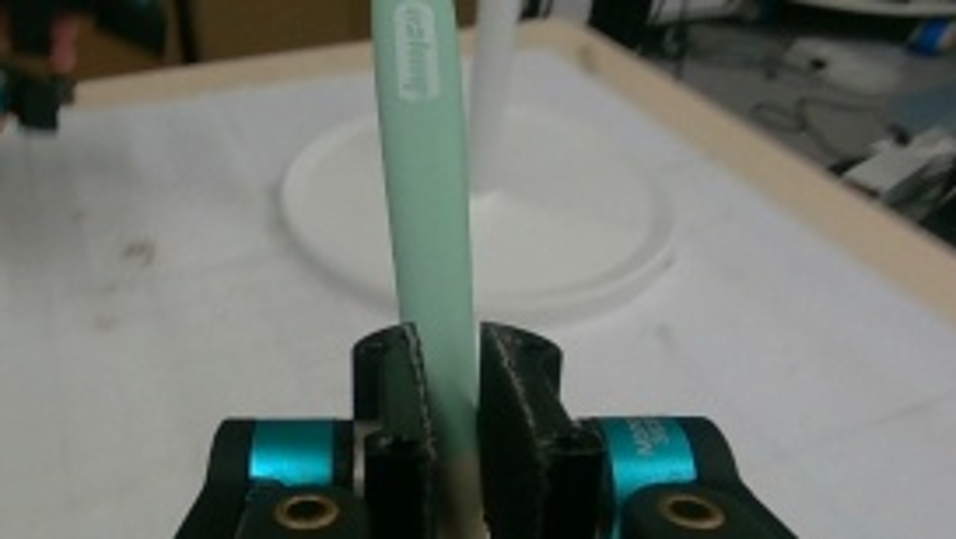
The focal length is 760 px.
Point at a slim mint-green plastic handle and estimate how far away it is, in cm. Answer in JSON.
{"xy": [414, 36], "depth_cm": 12.3}
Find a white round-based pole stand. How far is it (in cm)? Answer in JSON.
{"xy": [569, 222], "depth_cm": 38.4}
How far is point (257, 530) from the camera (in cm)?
6.3
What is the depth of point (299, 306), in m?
0.349
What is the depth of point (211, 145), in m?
0.462
